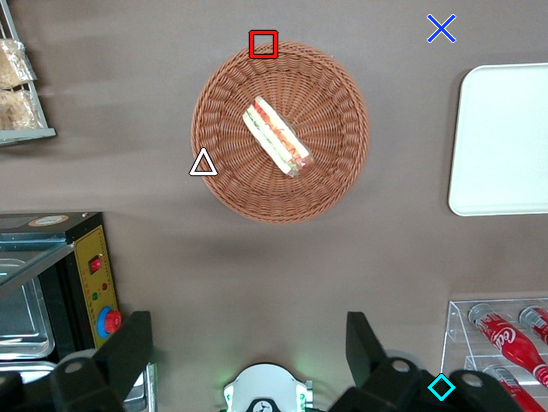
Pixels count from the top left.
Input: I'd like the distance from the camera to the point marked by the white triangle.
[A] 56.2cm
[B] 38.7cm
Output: A
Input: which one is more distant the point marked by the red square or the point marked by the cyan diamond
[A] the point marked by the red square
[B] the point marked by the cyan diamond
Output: A
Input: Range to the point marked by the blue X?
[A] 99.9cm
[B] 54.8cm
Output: B
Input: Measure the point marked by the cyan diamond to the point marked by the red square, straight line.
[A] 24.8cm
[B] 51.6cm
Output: B
